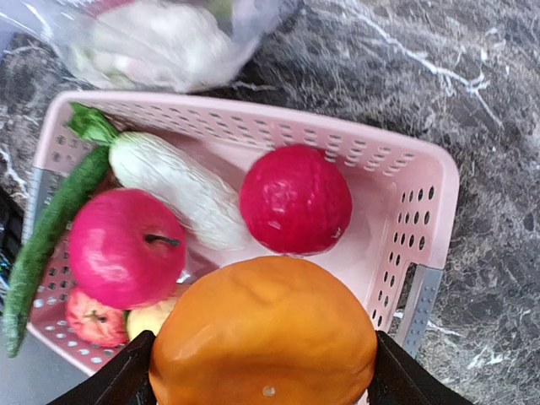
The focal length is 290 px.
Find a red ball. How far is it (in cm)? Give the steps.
Pixel: (294, 199)
Edge pixels: (268, 152), (322, 252)
Span in the image = √((322 − 268)² + (252 − 152)²) = 114 px
True span ≈ 6.8 cm
Distance from the camera = focal length × true span ÷ span in the image = 290 × 6.8 ÷ 114 = 17.3 cm
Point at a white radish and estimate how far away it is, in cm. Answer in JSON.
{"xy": [177, 189], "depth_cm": 19.3}
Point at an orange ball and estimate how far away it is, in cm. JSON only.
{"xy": [263, 338], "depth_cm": 7.2}
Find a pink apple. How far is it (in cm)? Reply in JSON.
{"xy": [126, 250], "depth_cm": 14.0}
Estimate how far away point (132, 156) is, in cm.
19.3
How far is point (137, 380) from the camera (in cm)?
7.3
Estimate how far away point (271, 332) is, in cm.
7.3
